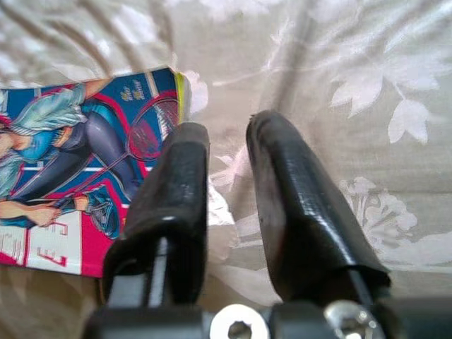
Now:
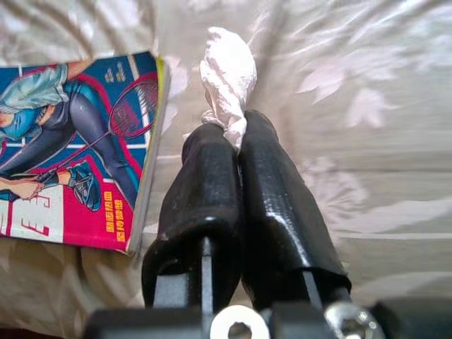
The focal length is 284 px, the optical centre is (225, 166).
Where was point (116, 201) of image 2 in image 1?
hidden
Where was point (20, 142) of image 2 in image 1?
[37, 165]
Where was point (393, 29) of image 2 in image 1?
[433, 34]
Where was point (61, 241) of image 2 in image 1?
[78, 272]
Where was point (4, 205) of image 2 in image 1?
[21, 233]
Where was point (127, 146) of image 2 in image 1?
[146, 168]
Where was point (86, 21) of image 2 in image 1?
[103, 39]
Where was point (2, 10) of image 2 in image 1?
[20, 32]
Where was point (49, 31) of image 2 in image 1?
[67, 51]
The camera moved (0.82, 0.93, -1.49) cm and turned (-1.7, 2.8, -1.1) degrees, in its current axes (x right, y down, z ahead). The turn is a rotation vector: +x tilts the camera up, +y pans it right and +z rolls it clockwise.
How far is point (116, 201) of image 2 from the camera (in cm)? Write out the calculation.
Same point in image 1: hidden, so can't triangulate
Depth ≈ 18.6 cm
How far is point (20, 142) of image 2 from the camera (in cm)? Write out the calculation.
Same point in image 1: (37, 165)
Lens distortion: small
Without the rotation = (37, 165) rotated by (1.7, -2.8, 1.1) degrees = (16, 153)
Disparity in y = 153 − 142 = 11 px
Pixels from centre = 153 − 166 = -13 px
Depth = (focal length × move down − pixels from centre × move ahead) ÷ disparity = (284 × 0.93 − (-13) × (-1.49)) ÷ 11 = (264.12 − 19.37) ÷ 11 = 244.75 ÷ 11 = 22.2 cm
